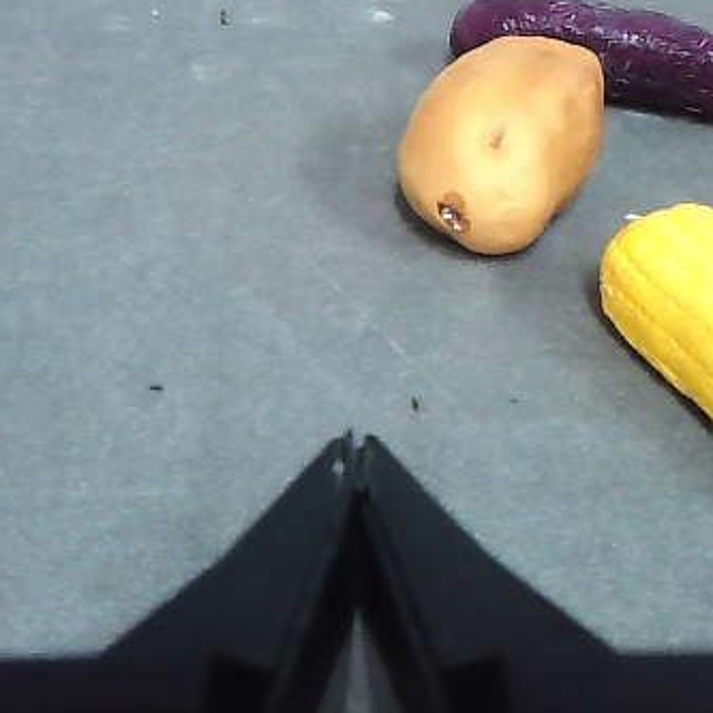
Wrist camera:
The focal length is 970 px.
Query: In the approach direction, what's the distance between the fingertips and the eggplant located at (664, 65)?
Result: 0.286 metres
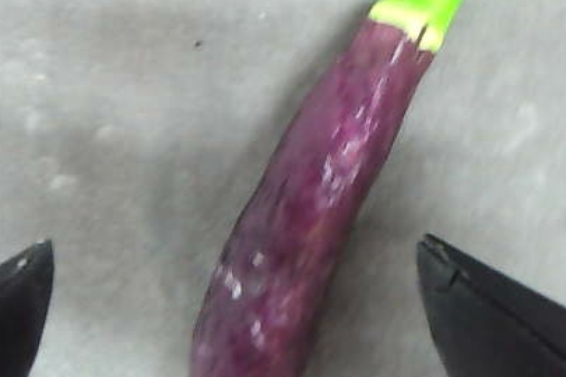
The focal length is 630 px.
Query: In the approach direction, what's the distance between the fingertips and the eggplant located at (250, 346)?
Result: 0.053 metres
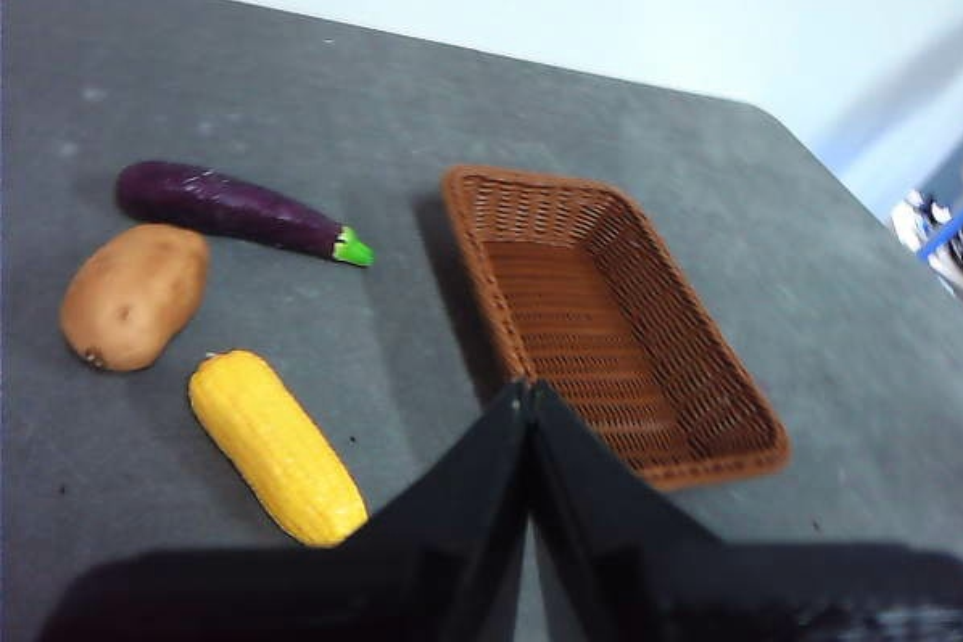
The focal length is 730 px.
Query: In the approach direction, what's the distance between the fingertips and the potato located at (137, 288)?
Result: 0.238 metres
